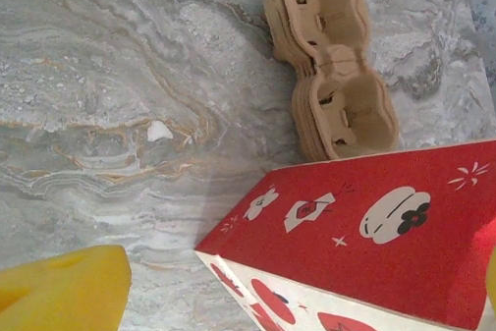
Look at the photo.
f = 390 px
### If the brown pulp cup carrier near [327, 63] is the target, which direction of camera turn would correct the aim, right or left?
right

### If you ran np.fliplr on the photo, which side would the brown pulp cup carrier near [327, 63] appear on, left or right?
left

